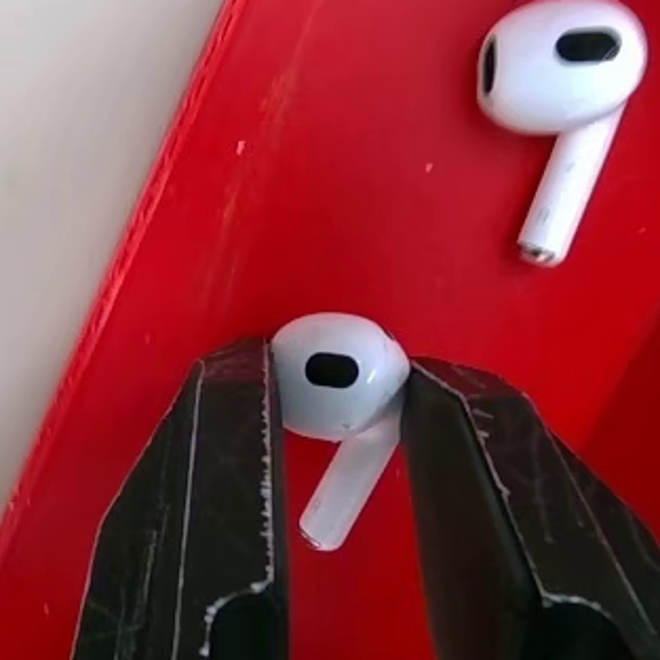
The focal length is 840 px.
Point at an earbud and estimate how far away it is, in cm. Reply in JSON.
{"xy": [566, 57], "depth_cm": 9.0}
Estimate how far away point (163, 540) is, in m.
0.064
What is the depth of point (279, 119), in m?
0.099
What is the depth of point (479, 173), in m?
0.104
